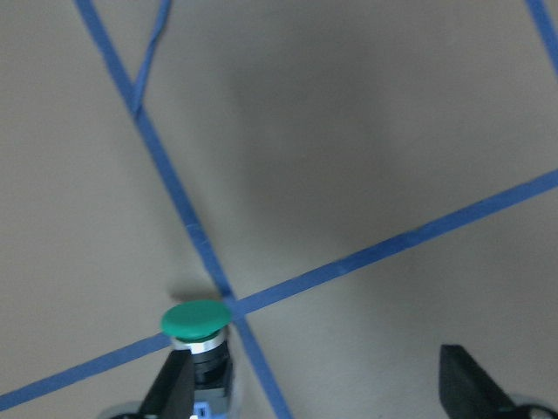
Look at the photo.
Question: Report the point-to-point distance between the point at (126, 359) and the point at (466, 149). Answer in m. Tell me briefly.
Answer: Roughly 0.242 m.

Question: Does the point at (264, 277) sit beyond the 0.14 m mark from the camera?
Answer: Yes

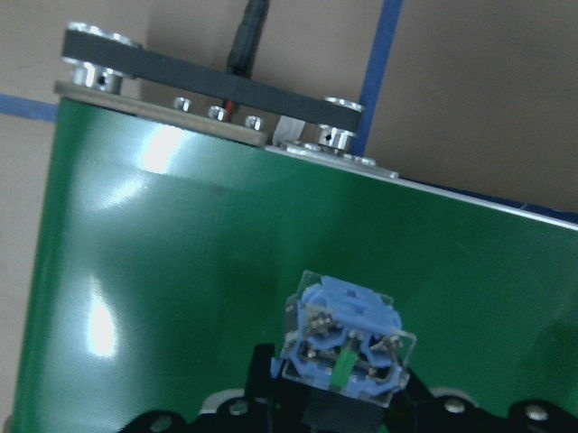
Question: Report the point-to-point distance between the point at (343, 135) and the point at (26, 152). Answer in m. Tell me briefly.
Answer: Roughly 0.170 m.

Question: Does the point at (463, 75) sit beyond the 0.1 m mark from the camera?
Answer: Yes

